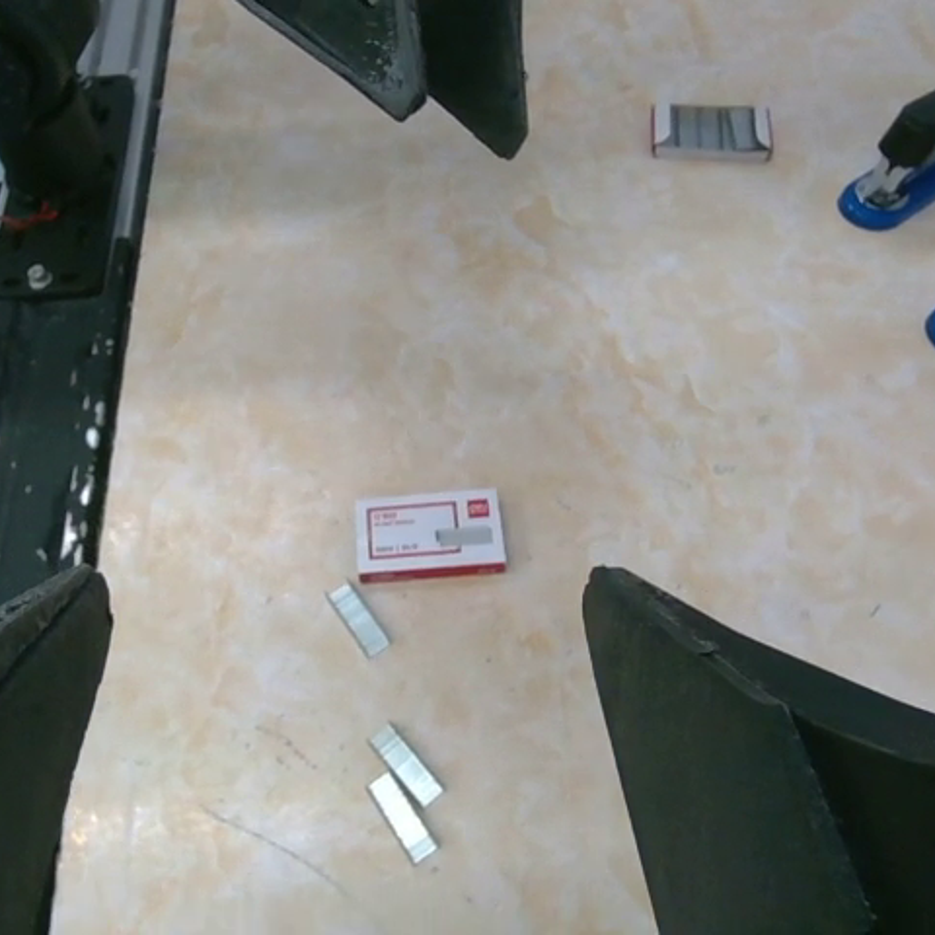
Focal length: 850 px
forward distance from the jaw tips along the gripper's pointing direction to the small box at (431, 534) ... 153 mm
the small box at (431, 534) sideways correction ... 32 mm right
